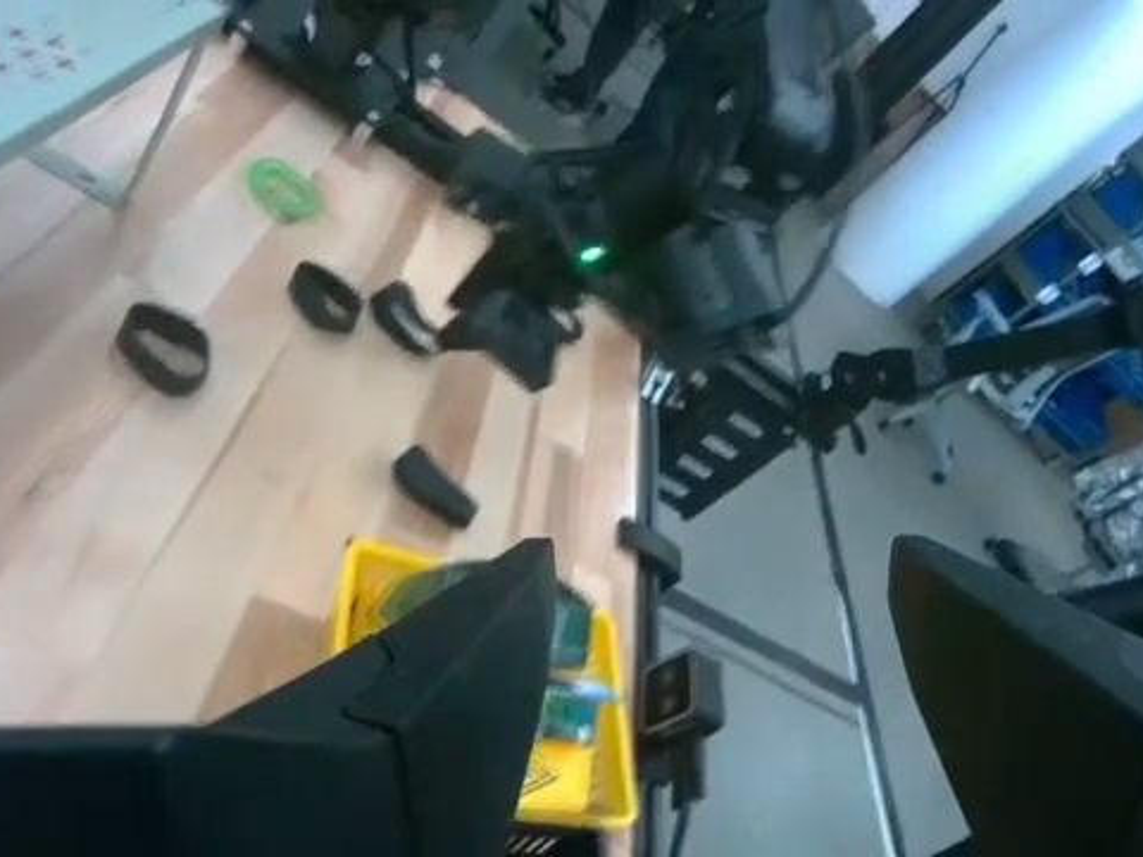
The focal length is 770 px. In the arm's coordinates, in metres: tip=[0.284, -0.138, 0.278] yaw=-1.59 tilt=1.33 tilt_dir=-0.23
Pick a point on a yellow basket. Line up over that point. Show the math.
Yellow basket: pixel (579, 777)
Where the gripper would land: below the picture
Gap right in the picture ≈ 0.122 m
Gap up in the picture ≈ 0.095 m
Picture right, in the arm's axes = (cos(yaw), sin(yaw)) = (cos(-1.59), sin(-1.59)) = (-0.019, -1.000)
Picture up, in the arm's axes = (-sin(yaw), cos(yaw)) = (1.000, -0.019)
Move = gap right × picture right + gap up × picture up = 0.122 × (-0.019, -1.000) + 0.095 × (1.000, -0.019) = (0.093, -0.124) m
Goal = tip + move = (0.284, -0.138) + (0.093, -0.124) = (0.377, -0.262) m
Distance to move = √(0.093² + (-0.124)²) = 0.155 m
Lined up already (within 0.02 m)? 0.155 ≥ 0.02, so no
